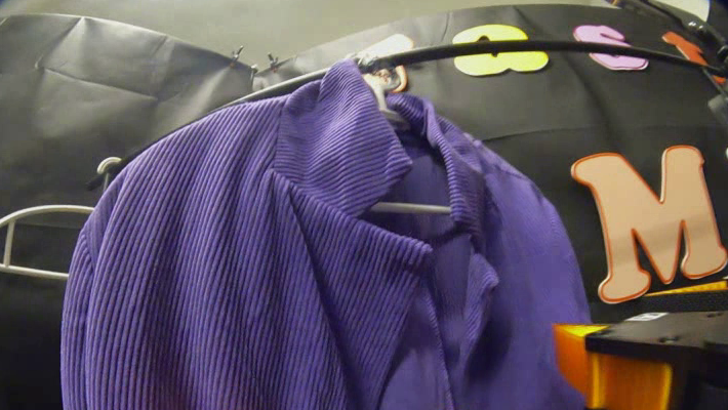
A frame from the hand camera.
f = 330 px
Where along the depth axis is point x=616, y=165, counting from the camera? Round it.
17 inches
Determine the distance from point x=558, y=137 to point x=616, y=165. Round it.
5 inches
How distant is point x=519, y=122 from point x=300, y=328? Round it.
24 inches
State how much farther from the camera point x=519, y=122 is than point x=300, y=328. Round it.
17 inches
